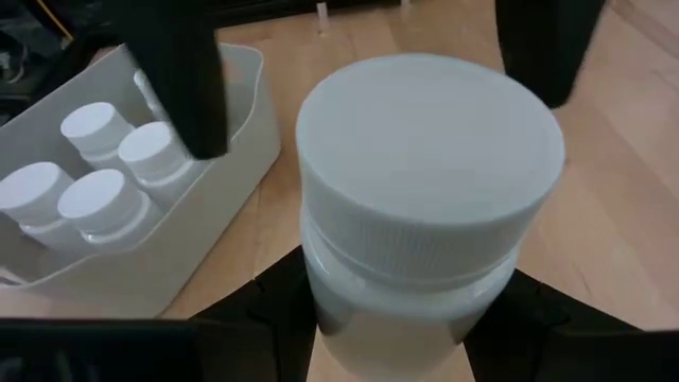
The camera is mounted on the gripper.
<question>Should the photographer's focus distance for the white cap at (430, 141) be set farther or nearer compared with that for the bottle at (104, 206)? Answer in JSON.</question>
<answer>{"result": "nearer"}</answer>
<question>Would moving the gripper rightward in the image take it from the bottle at (104, 206) toward the white cap at (430, 141)? Answer in JSON.</question>
<answer>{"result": "yes"}</answer>
<question>For a viewer looking at a mirror reflection of this photo, which item sits on the right-hand side, the bottle at (104, 206) or the white cap at (430, 141)? Answer in JSON.</question>
<answer>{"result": "the bottle"}</answer>
